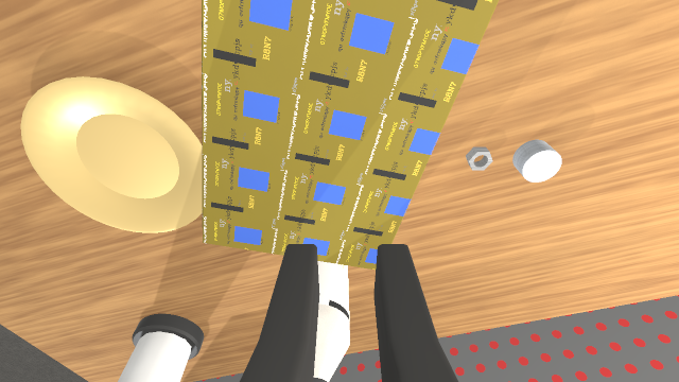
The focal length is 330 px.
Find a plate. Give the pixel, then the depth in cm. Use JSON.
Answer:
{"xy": [115, 154], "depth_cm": 30.6}

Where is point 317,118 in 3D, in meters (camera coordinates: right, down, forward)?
(-0.013, -0.044, 0.201)

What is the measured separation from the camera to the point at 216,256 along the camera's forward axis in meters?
0.388

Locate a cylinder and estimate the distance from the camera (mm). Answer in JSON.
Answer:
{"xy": [537, 160], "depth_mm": 293}

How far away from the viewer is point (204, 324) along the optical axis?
46.4cm

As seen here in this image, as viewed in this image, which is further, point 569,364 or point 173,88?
point 569,364

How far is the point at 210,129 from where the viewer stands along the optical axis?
20.5cm

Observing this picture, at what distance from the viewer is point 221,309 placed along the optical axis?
0.445 m

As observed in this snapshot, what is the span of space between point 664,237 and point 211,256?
0.512 m

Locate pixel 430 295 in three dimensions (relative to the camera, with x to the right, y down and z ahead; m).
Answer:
(0.117, 0.134, 0.430)

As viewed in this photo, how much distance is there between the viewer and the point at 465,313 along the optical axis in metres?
0.452

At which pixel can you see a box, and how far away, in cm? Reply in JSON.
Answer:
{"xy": [325, 117], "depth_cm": 20.0}

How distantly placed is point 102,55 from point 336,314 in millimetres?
279

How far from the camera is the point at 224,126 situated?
0.668ft

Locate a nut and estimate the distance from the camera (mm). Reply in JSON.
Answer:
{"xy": [483, 161], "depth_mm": 312}

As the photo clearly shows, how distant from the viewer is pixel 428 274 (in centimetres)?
40.7

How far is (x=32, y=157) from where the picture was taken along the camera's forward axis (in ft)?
0.963

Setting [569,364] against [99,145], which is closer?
[99,145]

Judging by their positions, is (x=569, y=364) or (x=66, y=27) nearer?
(x=66, y=27)

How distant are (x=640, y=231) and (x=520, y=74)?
0.826 ft

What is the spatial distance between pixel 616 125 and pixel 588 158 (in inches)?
1.38
